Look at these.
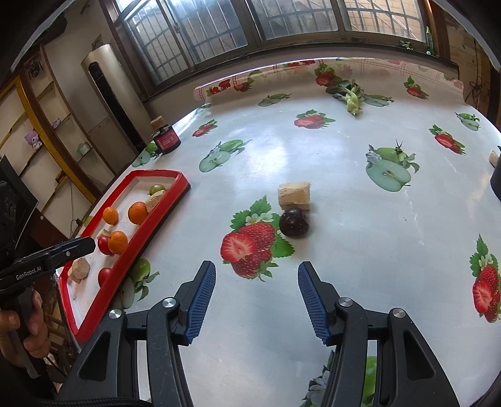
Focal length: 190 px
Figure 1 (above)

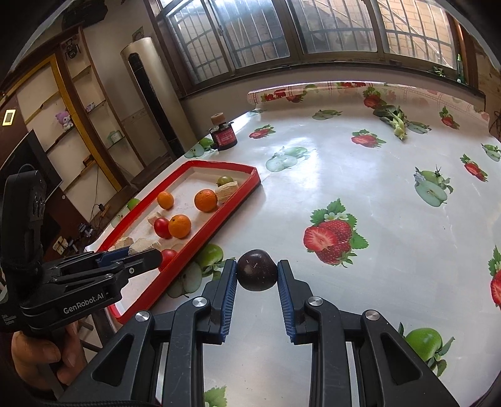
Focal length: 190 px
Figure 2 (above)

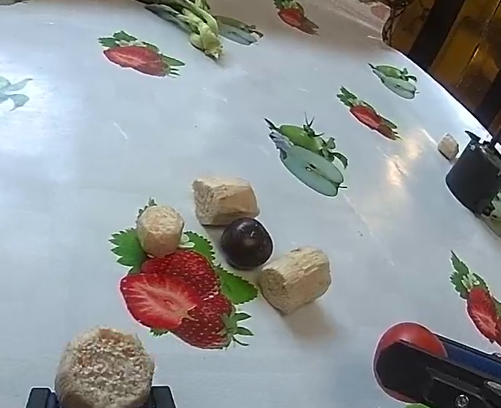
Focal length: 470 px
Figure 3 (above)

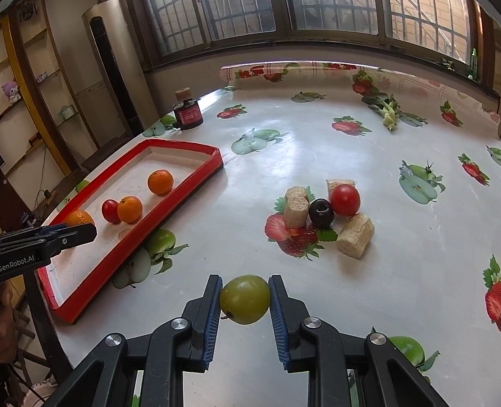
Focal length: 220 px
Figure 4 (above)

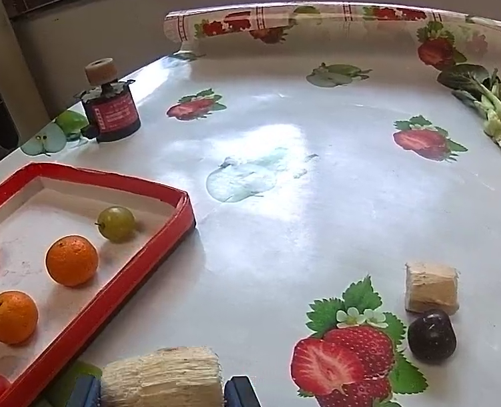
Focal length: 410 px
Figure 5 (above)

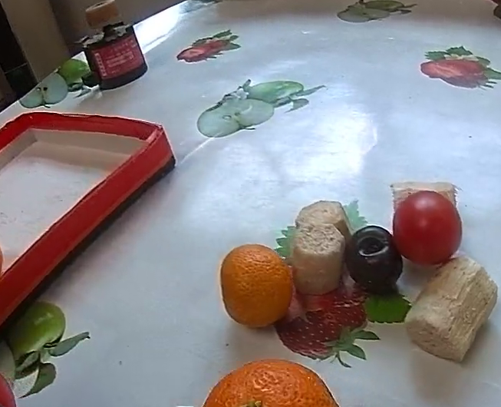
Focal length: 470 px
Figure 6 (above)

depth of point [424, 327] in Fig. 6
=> about 6.4 inches
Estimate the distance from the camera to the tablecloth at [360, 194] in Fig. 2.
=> about 9.3 inches
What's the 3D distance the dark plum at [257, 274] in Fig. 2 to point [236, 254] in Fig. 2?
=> about 5.0 inches
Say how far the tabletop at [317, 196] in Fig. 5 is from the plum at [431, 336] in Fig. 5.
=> about 6.1 inches
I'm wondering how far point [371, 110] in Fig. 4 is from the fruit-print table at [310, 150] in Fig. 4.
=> about 9.9 inches
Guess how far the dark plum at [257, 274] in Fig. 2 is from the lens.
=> about 4.2 inches
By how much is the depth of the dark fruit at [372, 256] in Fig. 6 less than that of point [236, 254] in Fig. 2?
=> 1.5 inches
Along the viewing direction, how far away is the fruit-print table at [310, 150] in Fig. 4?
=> about 12.7 inches
